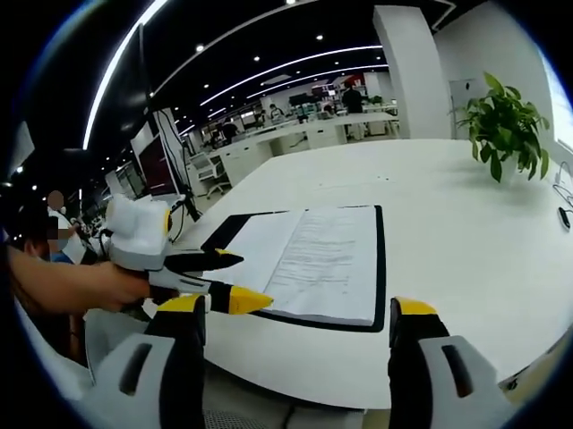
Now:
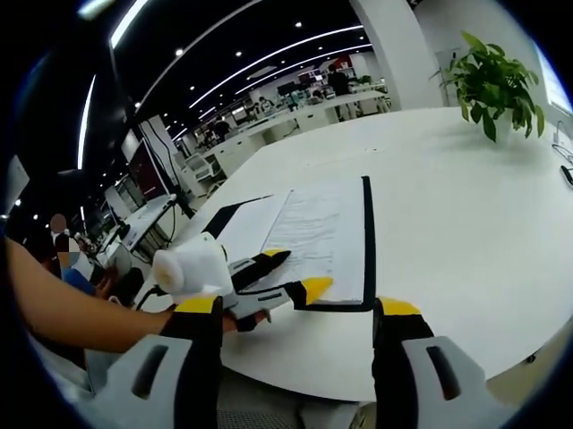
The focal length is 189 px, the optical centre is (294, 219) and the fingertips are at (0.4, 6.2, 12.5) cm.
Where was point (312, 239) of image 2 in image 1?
[329, 263]
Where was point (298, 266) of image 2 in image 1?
[314, 287]
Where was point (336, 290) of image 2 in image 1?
[349, 310]
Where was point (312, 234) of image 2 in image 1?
[329, 257]
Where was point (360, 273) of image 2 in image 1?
[372, 297]
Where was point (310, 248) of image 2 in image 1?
[327, 271]
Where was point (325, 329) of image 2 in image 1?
[338, 346]
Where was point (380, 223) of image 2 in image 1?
[390, 253]
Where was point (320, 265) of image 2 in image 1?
[335, 288]
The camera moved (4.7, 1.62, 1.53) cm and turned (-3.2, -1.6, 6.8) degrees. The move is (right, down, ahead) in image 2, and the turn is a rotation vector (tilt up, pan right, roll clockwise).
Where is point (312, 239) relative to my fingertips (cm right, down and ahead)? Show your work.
Match in image 1: (329, 263)
Lens distortion: small
With the camera's turn undone = (329, 263) rotated by (3.2, 1.6, -6.8) degrees = (338, 248)
Shift in x = 338 - 312 = 26 px
Pixels from centre = 338 - 294 = 44 px
Depth = (focal length * move right - pixels from centre * move ahead) / shift = (189 * 4.7 - 44 * 1.53) / 26 = (888.3 - 67.32) / 26 = 820.98 / 26 = 31.6 cm
Right of the camera: about 3.2 cm
Down from the camera: about 3.5 cm
Offset = (right, down, depth) - fingertips = (3.2, 3.5, 31.6) - (0.4, 6.2, 12.5) = (2.8, -2.7, 19.1) cm
Between the fingers? no
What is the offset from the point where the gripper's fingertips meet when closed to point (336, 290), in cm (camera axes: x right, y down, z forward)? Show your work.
Match in image 1: (349, 310)
Lens distortion: too large to triangulate
Estimated depth: about 22.2 cm
Right of the camera: about 5.3 cm
Down from the camera: about 9.0 cm
Offset = (right, down, depth) - fingertips = (5.3, 9.0, 22.2) - (0.4, 6.2, 12.5) = (4.9, 2.8, 9.7) cm
Between the fingers? no
